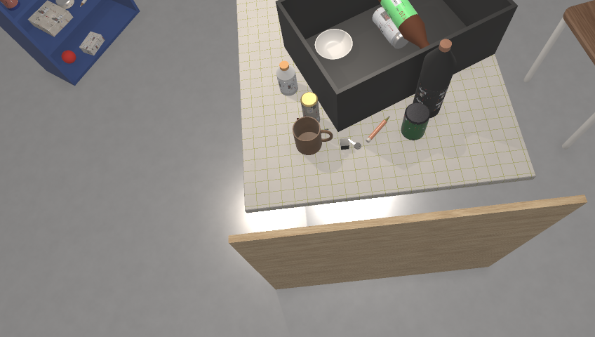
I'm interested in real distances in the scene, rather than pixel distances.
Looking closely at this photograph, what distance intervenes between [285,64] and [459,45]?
53.0 cm

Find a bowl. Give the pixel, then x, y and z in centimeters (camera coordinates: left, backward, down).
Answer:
(333, 43), at (-12.8, -154.9, -44.2)

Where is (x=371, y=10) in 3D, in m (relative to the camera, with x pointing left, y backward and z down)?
(-0.271, -1.596, -0.576)

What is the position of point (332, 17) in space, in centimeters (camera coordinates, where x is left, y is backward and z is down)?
(-12.3, -154.2, -53.4)

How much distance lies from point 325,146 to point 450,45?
0.476 meters

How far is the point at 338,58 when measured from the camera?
4.888 ft

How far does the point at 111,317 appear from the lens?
188.8 centimetres

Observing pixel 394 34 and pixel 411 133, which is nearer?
pixel 411 133

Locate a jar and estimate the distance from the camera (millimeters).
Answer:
(389,28), 1482 millimeters

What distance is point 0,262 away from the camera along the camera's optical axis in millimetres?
2043

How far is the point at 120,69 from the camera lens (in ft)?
7.976

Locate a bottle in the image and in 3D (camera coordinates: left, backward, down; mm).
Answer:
[436,77], at (-381, -1202, -250)

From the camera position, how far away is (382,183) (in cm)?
132.9

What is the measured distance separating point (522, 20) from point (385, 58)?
1.235 m

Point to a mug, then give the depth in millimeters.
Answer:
(306, 132), 1422 millimeters

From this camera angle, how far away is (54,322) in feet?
6.251

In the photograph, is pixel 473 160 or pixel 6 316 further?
pixel 6 316

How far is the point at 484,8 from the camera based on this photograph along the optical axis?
4.576 ft

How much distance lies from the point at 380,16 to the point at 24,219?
1.888 meters

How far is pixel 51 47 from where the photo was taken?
7.216 ft

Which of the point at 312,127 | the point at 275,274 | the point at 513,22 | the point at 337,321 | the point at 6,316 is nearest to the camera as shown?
the point at 312,127
